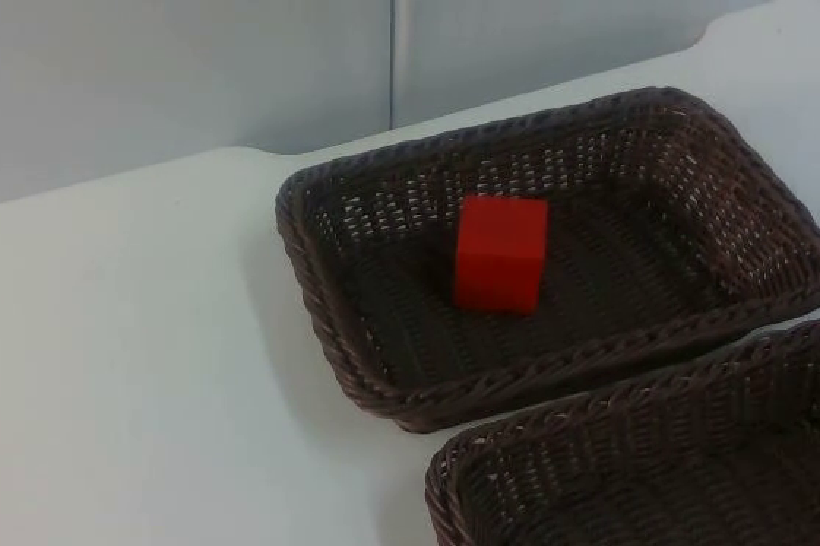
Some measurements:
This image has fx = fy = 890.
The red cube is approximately 4.9 cm in width.
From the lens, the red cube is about 51.7 cm away.
